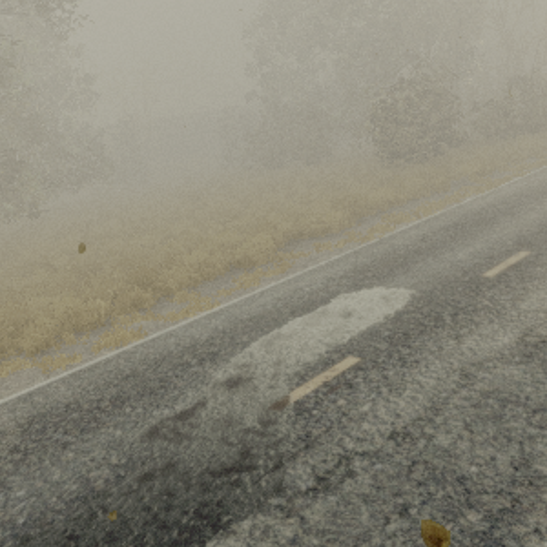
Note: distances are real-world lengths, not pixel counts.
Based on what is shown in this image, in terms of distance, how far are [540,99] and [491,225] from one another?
20.9 meters

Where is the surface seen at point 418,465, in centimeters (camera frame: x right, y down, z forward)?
(115, 155, 537)

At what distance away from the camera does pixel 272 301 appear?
10.4m

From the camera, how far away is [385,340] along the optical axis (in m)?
7.95

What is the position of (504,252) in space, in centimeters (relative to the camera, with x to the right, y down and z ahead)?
(397, -46, 1111)

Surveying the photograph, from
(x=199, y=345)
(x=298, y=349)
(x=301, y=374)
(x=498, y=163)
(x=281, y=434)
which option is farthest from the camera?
(x=498, y=163)

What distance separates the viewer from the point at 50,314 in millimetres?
11266

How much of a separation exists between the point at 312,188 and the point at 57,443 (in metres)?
19.6

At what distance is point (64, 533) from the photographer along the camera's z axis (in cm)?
489

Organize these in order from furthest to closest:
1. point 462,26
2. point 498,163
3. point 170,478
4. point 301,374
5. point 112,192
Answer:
point 112,192
point 462,26
point 498,163
point 301,374
point 170,478

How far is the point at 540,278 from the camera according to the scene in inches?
375

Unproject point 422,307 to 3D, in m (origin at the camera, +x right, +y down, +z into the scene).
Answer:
(2.05, 0.42, 8.95)

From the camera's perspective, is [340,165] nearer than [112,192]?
Yes

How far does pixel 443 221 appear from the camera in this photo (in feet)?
48.2

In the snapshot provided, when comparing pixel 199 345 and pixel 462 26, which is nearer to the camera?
pixel 199 345

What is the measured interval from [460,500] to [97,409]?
4119 millimetres

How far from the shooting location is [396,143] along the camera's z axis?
2505cm

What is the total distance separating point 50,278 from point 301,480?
1040 cm

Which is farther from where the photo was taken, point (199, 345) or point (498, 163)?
point (498, 163)

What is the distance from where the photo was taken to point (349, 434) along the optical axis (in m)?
5.91

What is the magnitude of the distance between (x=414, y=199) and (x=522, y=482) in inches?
599

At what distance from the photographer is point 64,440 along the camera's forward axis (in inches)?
253

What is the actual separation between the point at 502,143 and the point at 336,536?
90.6ft
